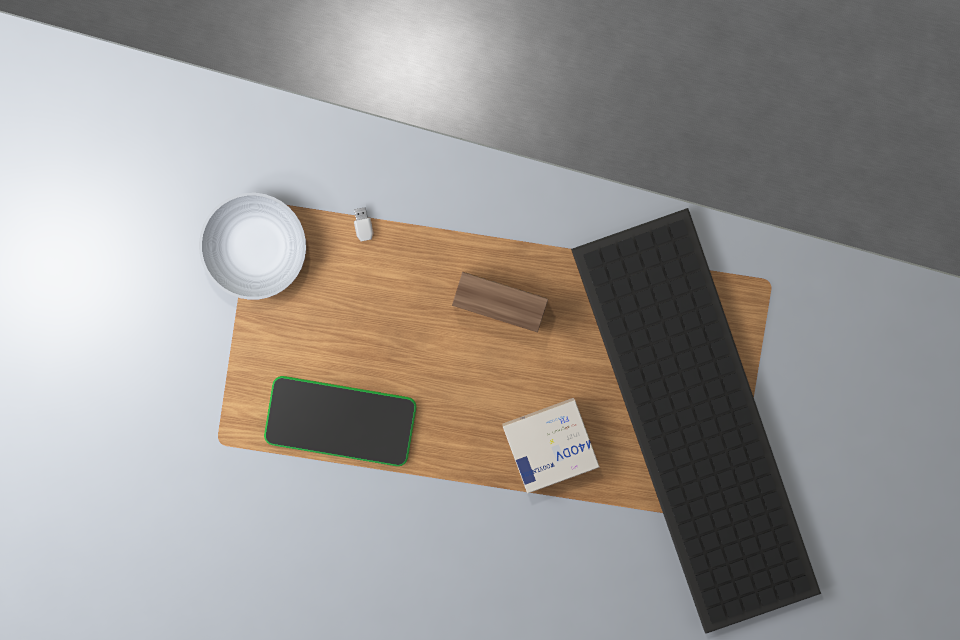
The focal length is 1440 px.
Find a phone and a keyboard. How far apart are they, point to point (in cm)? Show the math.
Phone: pixel (340, 421), depth ~ 152.7 cm
Keyboard: pixel (696, 420), depth ~ 152.2 cm
Gap in the image plane ~ 37.7 cm
Depth gap = 152.7 - 152.2 = 0.5 cm
Distance = sqrt(gap in the image plane**2 + depth gap**2) = sqrt(37.7**2 + 0.5**2) = 37.7 cm
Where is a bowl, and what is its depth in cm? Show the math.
Pixel: (252, 246)
Edge pixels: (199, 246), (305, 246)
Span in pixels = 305 - 199 = 106 px
Actual span ~ 11.0 cm
Distance = focal length * actual span / span in pixels = 1440 * 11.0 / 106 = 149.4 cm
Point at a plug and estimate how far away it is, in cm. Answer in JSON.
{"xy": [363, 225], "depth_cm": 151.7}
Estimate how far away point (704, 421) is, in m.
1.522
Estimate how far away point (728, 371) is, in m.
1.516
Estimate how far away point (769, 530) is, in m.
1.527
